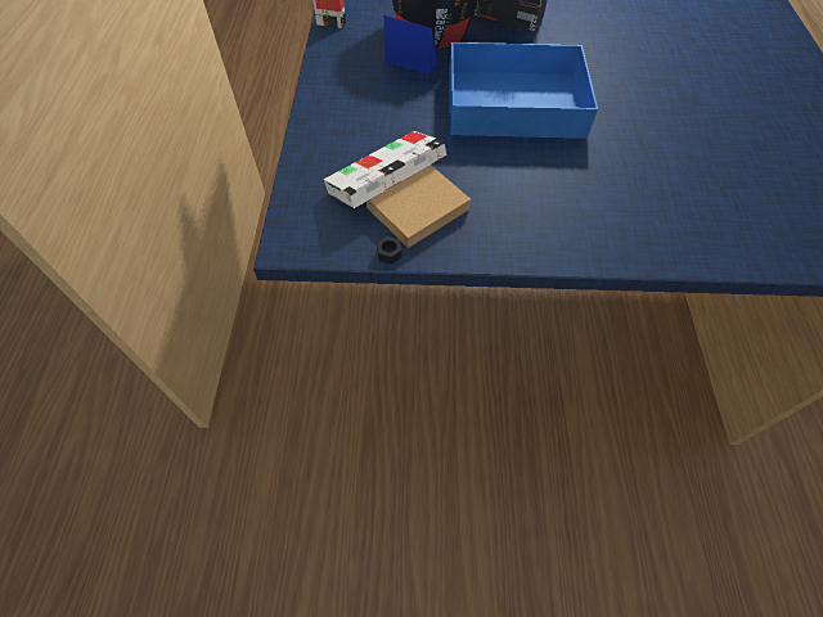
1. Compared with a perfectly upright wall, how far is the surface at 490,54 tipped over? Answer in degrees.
0°
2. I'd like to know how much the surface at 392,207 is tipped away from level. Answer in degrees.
0°
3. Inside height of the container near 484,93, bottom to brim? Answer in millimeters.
53 millimetres
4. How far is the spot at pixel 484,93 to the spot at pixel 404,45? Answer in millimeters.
164 millimetres
